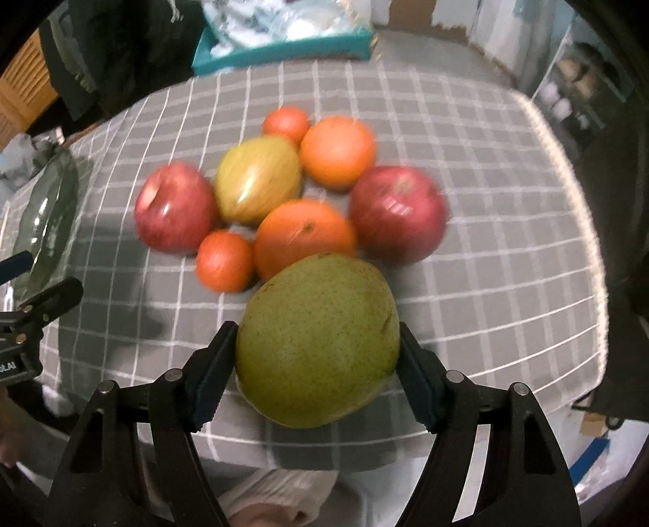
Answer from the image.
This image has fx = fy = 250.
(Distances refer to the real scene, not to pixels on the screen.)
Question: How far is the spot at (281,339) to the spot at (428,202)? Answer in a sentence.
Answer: The real-world distance between the spot at (281,339) and the spot at (428,202) is approximately 4.6 inches.

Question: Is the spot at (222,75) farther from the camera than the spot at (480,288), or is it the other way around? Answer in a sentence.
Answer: Ranking the spot at (222,75) and the spot at (480,288) by depth, the farther comes out as the spot at (222,75).

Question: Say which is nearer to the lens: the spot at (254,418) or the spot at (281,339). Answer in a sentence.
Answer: Comparing the spot at (254,418) and the spot at (281,339), the smaller distance from the camera belongs to the spot at (281,339).

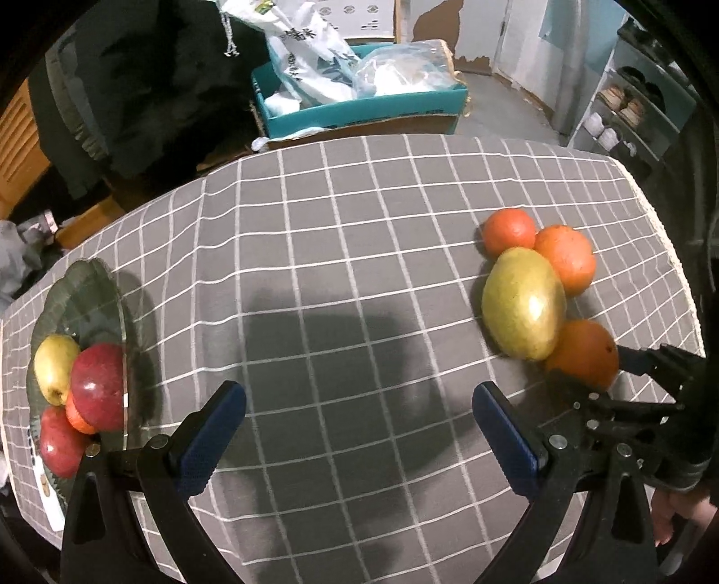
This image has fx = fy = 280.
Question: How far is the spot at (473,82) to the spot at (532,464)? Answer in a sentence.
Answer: The real-world distance between the spot at (473,82) and the spot at (532,464) is approximately 69.5 inches.

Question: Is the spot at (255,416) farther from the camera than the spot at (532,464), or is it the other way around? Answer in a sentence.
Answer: Ranking the spot at (255,416) and the spot at (532,464) by depth, the farther comes out as the spot at (255,416).

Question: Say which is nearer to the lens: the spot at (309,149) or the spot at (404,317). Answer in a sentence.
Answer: Comparing the spot at (309,149) and the spot at (404,317), the smaller distance from the camera belongs to the spot at (404,317).

